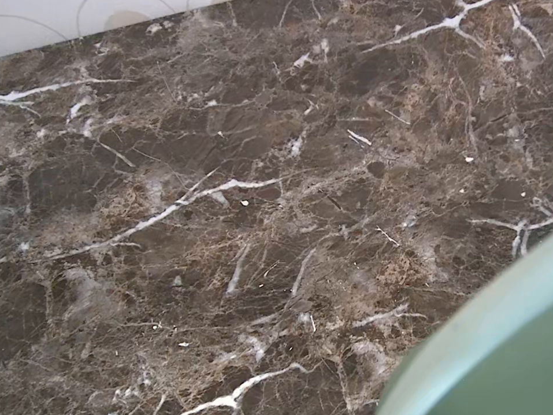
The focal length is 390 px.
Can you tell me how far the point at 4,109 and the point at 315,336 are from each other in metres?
0.366

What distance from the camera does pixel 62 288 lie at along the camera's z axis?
0.370 meters

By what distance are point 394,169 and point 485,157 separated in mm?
85

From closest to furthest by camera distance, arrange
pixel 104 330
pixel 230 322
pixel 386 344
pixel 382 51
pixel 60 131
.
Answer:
1. pixel 386 344
2. pixel 230 322
3. pixel 104 330
4. pixel 382 51
5. pixel 60 131

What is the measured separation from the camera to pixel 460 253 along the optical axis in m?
0.302

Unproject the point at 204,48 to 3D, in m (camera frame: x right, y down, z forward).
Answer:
(-0.065, -0.147, 0.439)

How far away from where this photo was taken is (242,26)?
44.1 centimetres

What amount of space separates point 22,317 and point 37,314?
0.013 meters

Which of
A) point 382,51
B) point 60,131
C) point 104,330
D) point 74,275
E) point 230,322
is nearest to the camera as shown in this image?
point 230,322

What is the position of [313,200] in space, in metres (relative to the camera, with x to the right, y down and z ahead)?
(0.035, -0.005, 0.351)

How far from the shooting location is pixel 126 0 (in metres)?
0.458

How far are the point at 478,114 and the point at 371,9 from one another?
6.21 inches

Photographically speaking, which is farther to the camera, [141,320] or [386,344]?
[141,320]

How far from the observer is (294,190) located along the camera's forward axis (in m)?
0.359

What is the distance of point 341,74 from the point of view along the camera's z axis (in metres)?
0.396

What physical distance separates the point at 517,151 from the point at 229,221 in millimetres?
268

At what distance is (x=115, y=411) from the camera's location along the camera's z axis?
32.1cm

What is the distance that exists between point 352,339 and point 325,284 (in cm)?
4.9

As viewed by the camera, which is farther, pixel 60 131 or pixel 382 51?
pixel 60 131

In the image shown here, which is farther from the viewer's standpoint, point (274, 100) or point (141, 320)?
point (274, 100)

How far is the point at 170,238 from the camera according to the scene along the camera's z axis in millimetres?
367

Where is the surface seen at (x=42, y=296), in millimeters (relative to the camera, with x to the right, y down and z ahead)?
(-186, 72, 371)

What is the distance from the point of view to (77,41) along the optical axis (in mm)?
474
